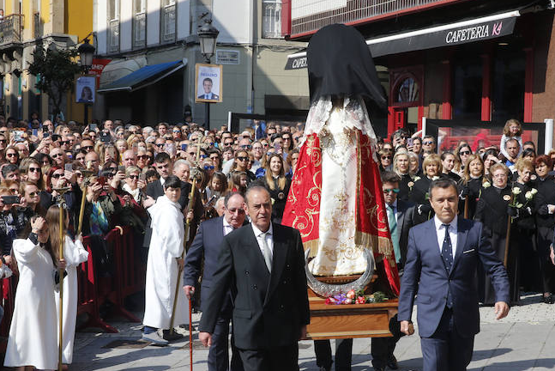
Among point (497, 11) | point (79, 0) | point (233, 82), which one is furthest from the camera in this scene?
point (79, 0)

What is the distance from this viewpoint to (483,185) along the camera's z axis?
42.9ft

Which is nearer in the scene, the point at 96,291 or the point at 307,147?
the point at 307,147

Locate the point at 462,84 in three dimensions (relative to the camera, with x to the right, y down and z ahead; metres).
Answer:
(4.10, -2.23, 22.61)

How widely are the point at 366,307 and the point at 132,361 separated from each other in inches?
125

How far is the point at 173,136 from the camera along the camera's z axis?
2023 centimetres

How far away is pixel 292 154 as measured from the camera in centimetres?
1470

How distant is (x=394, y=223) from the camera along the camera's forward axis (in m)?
9.31

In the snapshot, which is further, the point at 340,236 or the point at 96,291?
the point at 96,291

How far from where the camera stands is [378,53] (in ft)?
75.4

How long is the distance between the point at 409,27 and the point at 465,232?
16.9 m

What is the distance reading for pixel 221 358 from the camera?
27.9ft

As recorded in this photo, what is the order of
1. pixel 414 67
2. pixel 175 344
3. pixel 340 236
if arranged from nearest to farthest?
pixel 340 236 < pixel 175 344 < pixel 414 67

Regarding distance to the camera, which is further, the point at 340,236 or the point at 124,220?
the point at 124,220

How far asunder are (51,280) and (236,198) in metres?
1.89

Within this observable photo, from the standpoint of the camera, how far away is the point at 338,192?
814 cm

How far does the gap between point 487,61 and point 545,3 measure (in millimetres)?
2708

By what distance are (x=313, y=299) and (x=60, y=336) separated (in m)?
2.35

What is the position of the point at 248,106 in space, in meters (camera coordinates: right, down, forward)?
(-0.92, -2.50, 32.35)

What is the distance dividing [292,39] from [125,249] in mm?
16481

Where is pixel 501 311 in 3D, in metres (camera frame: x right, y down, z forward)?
(1.51, 0.85, 6.86)

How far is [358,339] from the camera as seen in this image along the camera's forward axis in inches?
425

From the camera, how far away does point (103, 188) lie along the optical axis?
482 inches
